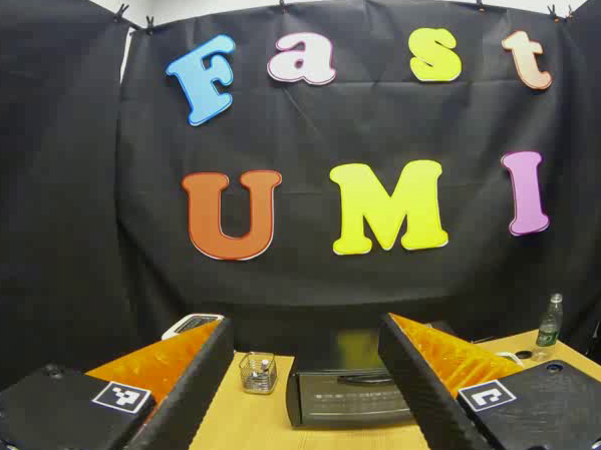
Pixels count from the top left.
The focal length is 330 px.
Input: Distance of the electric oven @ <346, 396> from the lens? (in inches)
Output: Its depth is about 18.3 inches.
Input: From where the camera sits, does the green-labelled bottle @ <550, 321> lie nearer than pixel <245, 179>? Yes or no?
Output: Yes
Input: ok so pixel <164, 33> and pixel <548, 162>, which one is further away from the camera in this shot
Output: Pixel <164, 33> is further.
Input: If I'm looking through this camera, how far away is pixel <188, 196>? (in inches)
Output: It's 36.1 inches away.
